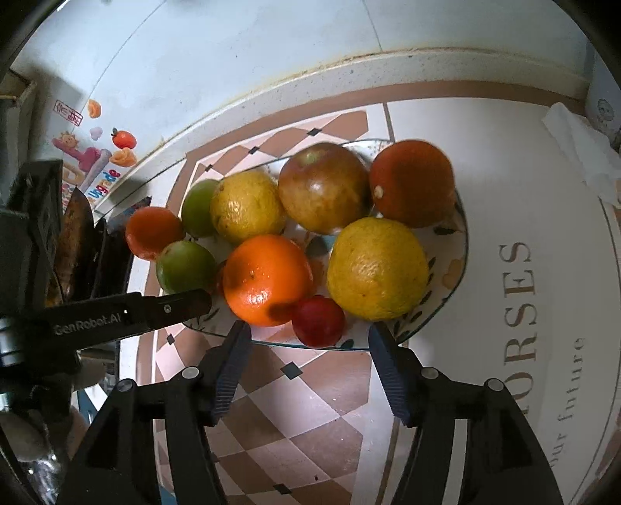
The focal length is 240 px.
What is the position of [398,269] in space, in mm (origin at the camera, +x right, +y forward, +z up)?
(42, 107, -3)

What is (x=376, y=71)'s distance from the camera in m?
0.20

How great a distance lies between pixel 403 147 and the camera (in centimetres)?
11.0

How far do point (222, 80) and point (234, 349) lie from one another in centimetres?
31.4

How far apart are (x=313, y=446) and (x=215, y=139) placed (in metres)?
0.41

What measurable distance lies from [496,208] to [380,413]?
17.2cm

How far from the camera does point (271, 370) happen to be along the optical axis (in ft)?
0.58

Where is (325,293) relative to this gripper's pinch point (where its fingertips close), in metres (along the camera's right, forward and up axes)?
(0.011, 0.040, 0.016)

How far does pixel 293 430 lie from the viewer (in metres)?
0.15

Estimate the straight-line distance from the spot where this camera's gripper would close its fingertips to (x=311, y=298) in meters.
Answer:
0.02

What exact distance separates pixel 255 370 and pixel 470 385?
16.3cm

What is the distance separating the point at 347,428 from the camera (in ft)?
0.46

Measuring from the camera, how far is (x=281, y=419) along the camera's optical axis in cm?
16.0

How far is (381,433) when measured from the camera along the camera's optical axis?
0.422 feet

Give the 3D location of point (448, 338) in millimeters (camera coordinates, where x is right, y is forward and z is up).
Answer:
(91, 132, -49)

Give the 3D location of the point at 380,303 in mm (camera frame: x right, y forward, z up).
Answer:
(35, 112, -20)

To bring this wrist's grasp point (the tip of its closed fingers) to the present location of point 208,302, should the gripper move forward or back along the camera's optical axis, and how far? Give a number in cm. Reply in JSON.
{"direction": "forward", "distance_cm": 2.5}

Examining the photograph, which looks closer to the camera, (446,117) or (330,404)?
(330,404)

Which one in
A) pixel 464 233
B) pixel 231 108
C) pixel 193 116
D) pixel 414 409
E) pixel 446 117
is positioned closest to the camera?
pixel 414 409

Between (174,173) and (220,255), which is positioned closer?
(220,255)

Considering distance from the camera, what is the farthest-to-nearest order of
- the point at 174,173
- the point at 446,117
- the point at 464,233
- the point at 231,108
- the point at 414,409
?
the point at 174,173 → the point at 231,108 → the point at 446,117 → the point at 464,233 → the point at 414,409

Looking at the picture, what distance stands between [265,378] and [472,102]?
0.34m

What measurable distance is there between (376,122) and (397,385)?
9.09 inches

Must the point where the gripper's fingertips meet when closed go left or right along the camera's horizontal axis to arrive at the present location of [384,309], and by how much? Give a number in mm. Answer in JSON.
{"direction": "right", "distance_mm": 36}

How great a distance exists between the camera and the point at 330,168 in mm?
132

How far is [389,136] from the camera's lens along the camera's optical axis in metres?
0.19

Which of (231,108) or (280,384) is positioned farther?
(231,108)
